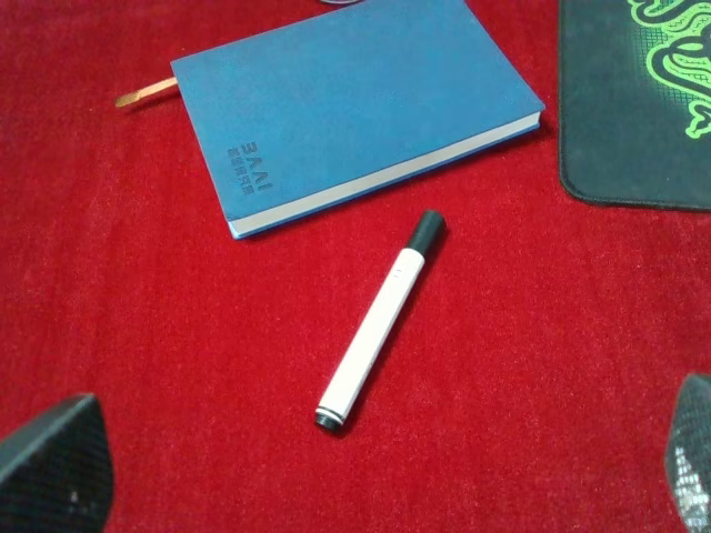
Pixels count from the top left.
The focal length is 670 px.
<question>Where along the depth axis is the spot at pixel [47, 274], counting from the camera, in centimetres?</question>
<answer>That's 43.5cm.</answer>
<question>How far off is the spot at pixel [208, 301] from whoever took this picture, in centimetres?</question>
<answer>Roughly 41.8cm.</answer>
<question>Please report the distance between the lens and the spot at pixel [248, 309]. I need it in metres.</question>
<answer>About 0.413m from the camera.</answer>
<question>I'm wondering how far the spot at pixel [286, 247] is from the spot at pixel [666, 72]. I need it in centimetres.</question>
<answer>It comes to 29.0cm.</answer>
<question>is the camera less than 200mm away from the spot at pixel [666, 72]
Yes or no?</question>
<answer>no</answer>
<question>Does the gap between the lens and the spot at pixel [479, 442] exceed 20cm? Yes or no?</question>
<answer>yes</answer>
